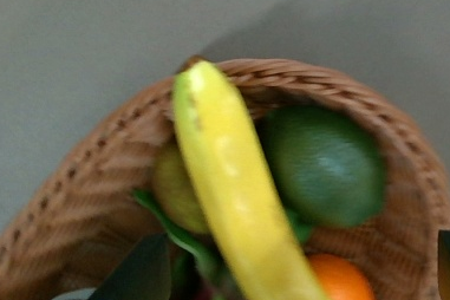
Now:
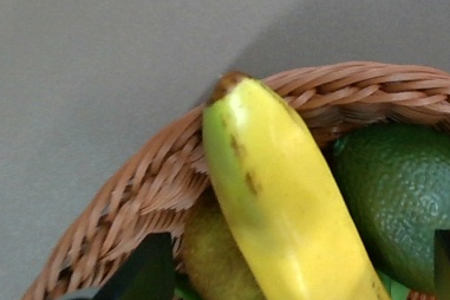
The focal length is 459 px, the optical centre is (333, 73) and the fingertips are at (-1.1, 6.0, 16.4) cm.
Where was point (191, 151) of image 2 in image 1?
[166, 103]
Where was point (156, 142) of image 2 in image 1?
[142, 95]
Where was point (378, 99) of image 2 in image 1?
[295, 86]
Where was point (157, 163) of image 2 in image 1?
[142, 108]
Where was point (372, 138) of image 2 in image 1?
[293, 113]
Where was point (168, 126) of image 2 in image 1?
[151, 86]
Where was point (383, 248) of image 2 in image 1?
[289, 187]
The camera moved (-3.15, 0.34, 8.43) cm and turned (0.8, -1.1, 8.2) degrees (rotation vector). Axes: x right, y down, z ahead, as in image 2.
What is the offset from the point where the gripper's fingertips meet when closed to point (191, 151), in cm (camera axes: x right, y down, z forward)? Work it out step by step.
Match in image 1: (166, 103)
Lens distortion: small
With the camera's turn undone = (166, 103) rotated by (-0.8, 1.1, -8.2) degrees = (182, 132)
Parallax in y = 132 − 151 = -19 px
Pixels from centre = 132 − 73 = 59 px
Depth = (focal length × move down − pixels from centre × move ahead) ÷ parallax = (459 × 0.34 − 59 × 8.43) ÷ (-19) = (156.06 − 497.37) ÷ (-19) = -341.31 ÷ (-19) = 18.0 cm
Right of the camera = (x − centre x) × depth ÷ focal length = (191 − 333) × 18.0 ÷ 459 = -5.6 cm
Down from the camera = (y − centre y) × depth ÷ focal length = (151 − 73) × 18.0 ÷ 459 = 3.1 cm
From the fingertips = (right, down, depth) − fingertips = (-5.6, 3.1, 18.0) − (-1.1, 6.0, 16.4) = (-4.5, -2.9, 1.6) cm
Would the fingertips close on that exact spot? no
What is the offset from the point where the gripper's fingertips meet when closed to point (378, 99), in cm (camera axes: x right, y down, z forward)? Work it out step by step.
Match in image 1: (295, 86)
Lens distortion: small
With the camera's turn undone = (295, 86) rotated by (-0.8, 1.1, -8.2) degrees = (307, 97)
Parallax in x = 307 − 378 = -71 px
Pixels from centre = 307 − 333 = -26 px
Depth = (focal length × move right − pixels from centre × move ahead) ÷ parallax = (459 × (-3.15) − (-26) × 8.43) ÷ (-71) = (-1445.85 − (-219.18)) ÷ (-71) = -1226.67 ÷ (-71) = 17.3 cm
Right of the camera = (x − centre x) × depth ÷ focal length = (378 − 333) × 17.3 ÷ 459 = 1.7 cm
Down from the camera = (y − centre y) × depth ÷ focal length = (99 − 73) × 17.3 ÷ 459 = 1.0 cm
From the fingertips = (right, down, depth) − fingertips = (1.7, 1.0, 17.3) − (-1.1, 6.0, 16.4) = (2.8, -5.0, 0.9) cm
Would the fingertips close on that exact spot? no
